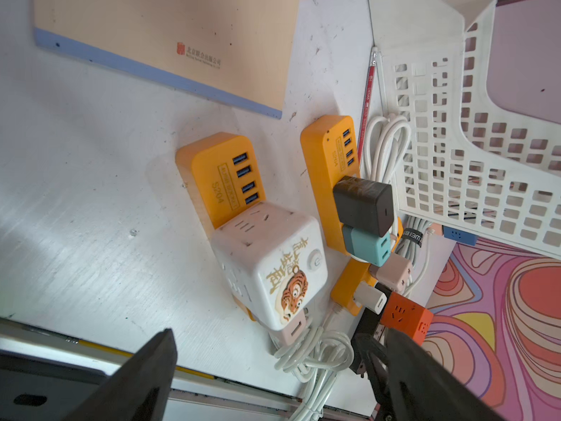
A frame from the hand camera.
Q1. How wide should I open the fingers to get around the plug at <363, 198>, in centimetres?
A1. about 5.9 centimeters

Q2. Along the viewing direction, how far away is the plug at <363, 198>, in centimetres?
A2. about 23.1 centimeters

